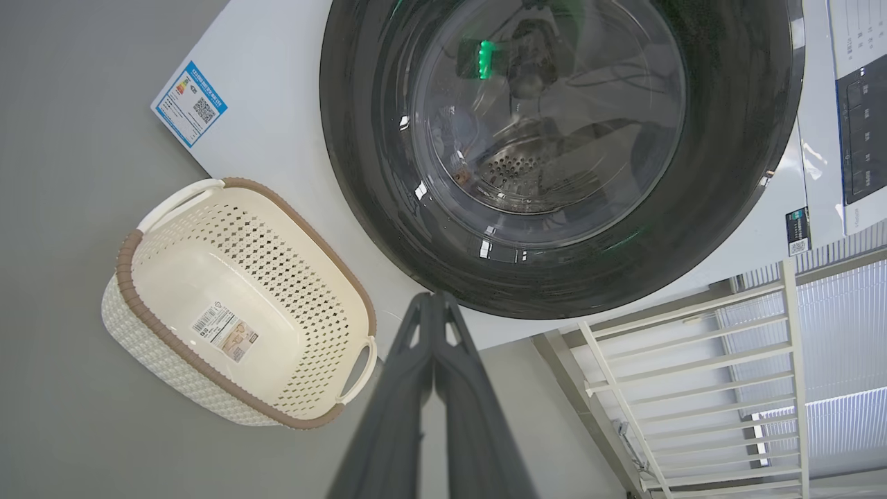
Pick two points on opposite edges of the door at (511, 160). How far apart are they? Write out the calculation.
True size ≈ 44.2 cm
Endpoints: (330, 160), (779, 160)
Size in the image = 779 - 330 = 449 px
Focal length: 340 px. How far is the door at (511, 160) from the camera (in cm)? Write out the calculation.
Depth = focal length * true size / size in the image = 340 * 44.2 / 449 = 33.5 cm
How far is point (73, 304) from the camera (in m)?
0.33
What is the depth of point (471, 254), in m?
0.43
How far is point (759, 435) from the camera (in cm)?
118.5
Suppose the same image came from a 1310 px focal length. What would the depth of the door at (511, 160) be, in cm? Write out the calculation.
Depth = focal length * true size / size in the image = 1310 * 44.2 / 449 = 129.0 cm
